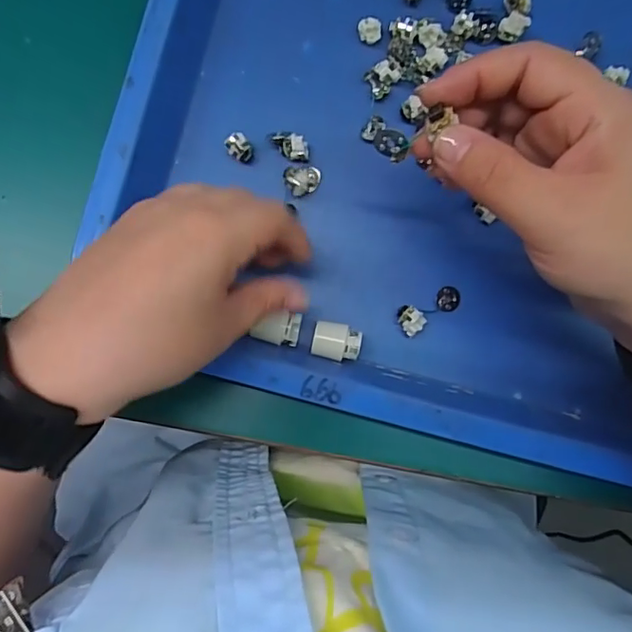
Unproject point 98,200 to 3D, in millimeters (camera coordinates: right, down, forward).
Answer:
(-115, -61, 285)

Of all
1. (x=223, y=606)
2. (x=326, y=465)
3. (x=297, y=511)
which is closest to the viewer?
(x=223, y=606)

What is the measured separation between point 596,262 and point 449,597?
0.431ft

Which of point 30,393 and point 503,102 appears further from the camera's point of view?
point 503,102

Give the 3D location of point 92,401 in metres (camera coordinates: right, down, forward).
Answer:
(-0.084, 0.032, 0.203)

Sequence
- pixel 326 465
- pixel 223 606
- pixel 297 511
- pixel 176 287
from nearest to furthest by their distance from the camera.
1. pixel 223 606
2. pixel 176 287
3. pixel 297 511
4. pixel 326 465

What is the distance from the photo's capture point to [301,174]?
0.312m

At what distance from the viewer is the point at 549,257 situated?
194 millimetres

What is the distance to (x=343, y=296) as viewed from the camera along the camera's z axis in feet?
1.062

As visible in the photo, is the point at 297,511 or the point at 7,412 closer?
the point at 7,412

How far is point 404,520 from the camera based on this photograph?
9.59 inches

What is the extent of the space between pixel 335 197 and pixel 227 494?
178 mm

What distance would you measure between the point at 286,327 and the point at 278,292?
45mm

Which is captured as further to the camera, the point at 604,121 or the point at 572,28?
the point at 572,28

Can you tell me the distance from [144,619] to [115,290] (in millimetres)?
113

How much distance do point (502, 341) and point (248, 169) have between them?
0.185 metres

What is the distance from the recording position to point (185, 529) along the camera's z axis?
22.2 cm

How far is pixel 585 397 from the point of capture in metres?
0.323

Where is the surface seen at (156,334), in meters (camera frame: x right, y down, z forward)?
(-0.061, 0.007, 0.207)

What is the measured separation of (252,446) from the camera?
34.0 cm

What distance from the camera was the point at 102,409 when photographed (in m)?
0.208

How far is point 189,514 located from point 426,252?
0.193m

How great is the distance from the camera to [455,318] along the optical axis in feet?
1.051
